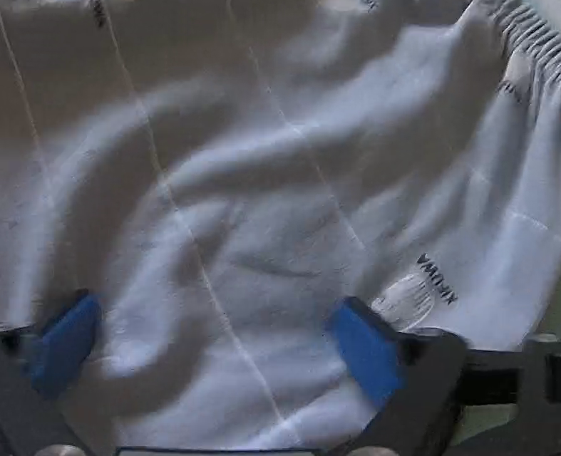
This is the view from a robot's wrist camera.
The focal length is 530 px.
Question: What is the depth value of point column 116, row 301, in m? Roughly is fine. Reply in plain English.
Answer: From the lens, point column 116, row 301 is about 0.15 m away.

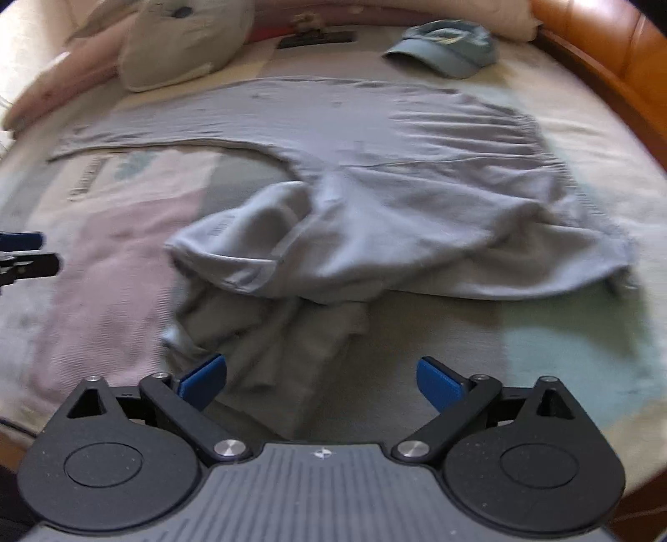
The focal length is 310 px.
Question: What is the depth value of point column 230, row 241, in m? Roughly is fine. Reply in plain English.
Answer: From the lens, point column 230, row 241 is about 0.17 m away.

